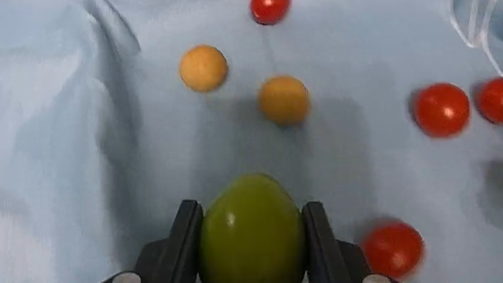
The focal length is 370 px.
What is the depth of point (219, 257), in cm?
9.3
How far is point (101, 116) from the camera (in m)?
0.17
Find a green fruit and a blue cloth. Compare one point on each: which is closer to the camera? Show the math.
Green fruit: at (250, 254), depth ≈ 9.3 cm
Blue cloth: at (41, 139), depth ≈ 18.0 cm
Comparison: 9.3 < 18.0
Answer: green fruit
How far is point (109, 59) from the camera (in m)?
0.19
